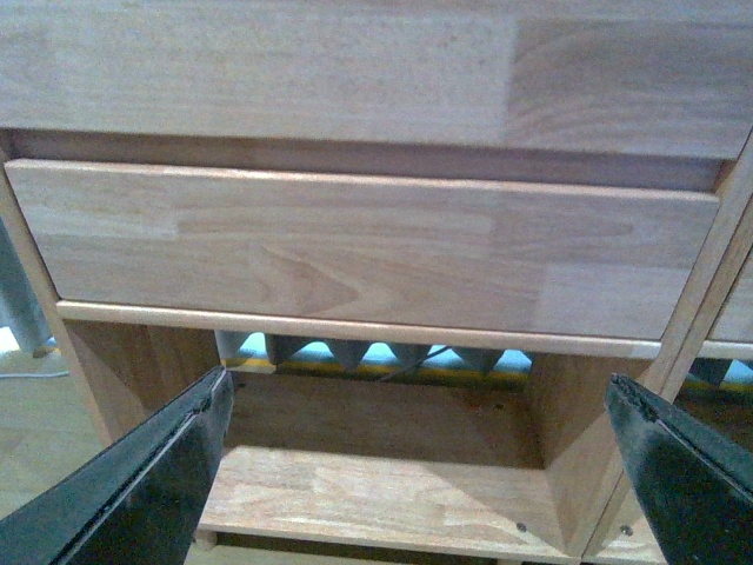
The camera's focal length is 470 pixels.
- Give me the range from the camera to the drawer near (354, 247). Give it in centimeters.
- 37.9 centimeters
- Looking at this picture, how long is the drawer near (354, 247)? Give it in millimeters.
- 541 millimeters
